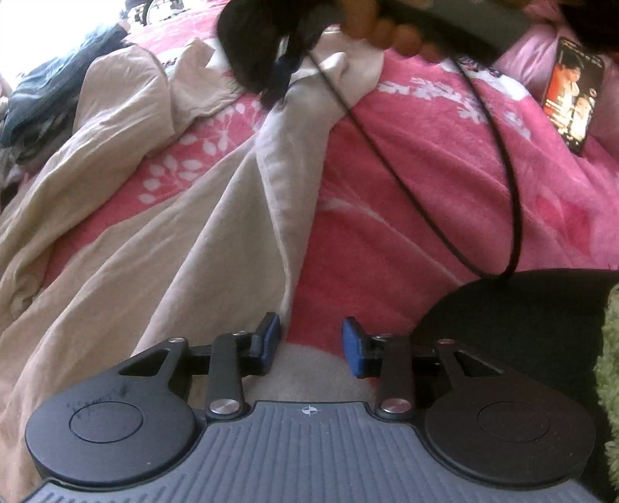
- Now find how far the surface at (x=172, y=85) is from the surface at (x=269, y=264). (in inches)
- 10.2 in.
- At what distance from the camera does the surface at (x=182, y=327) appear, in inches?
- 5.6 in.
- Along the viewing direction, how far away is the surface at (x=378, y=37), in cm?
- 12.8 cm.
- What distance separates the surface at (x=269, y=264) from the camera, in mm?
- 166 mm.
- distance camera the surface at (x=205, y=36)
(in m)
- 0.428 m.
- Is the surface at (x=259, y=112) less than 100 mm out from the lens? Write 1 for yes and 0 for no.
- 0
